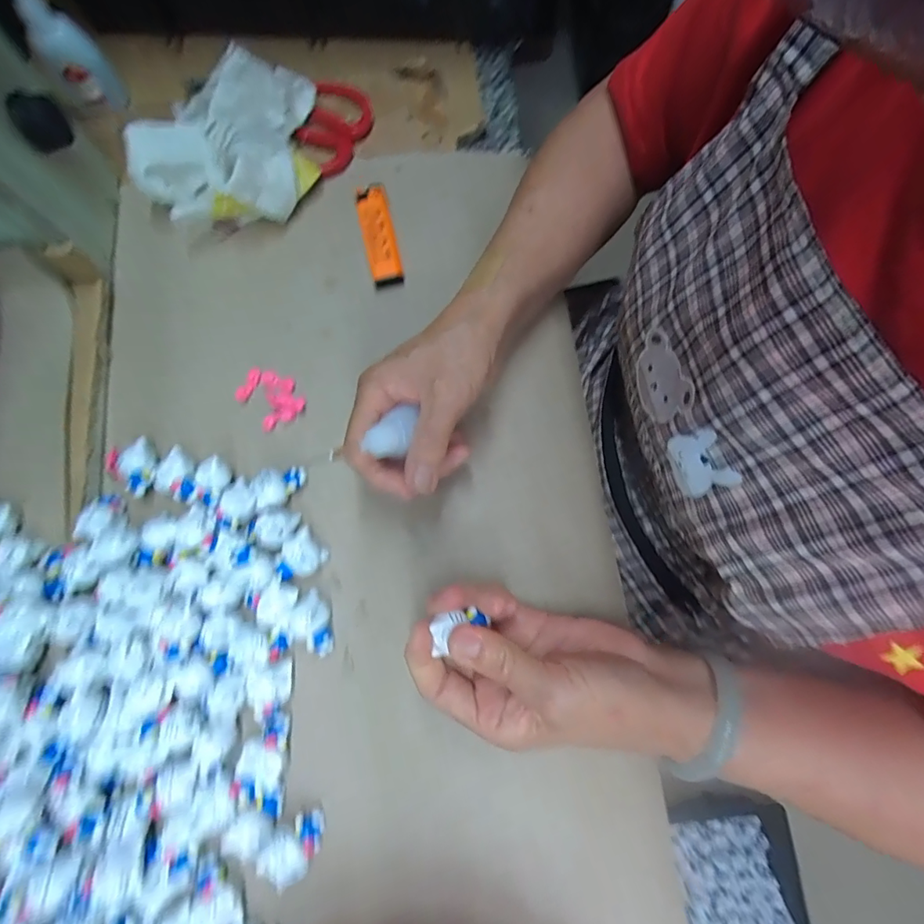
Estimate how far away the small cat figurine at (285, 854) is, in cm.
26.8
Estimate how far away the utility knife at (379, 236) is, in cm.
35.8
